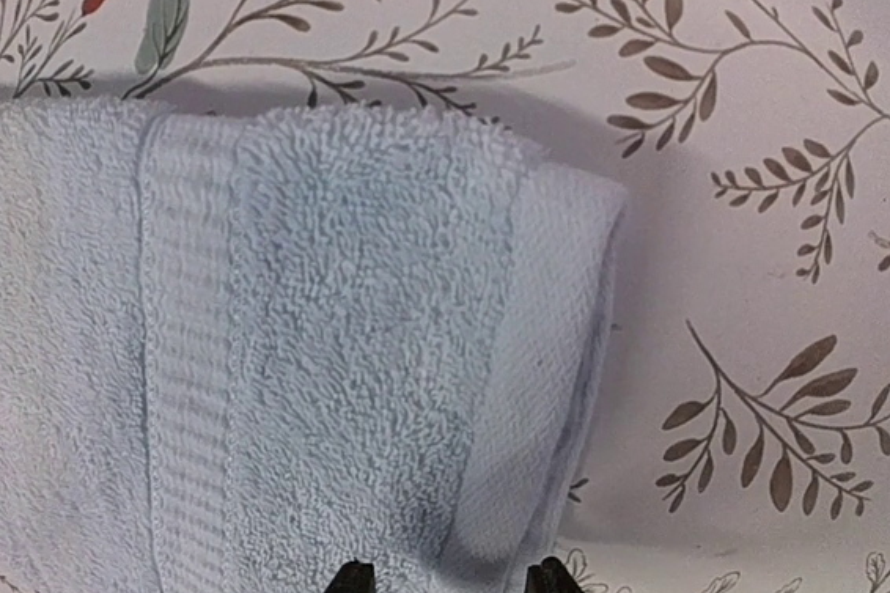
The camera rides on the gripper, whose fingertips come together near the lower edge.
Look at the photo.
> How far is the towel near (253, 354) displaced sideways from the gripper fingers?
3.7 cm to the left
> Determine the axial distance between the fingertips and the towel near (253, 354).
2.3 cm
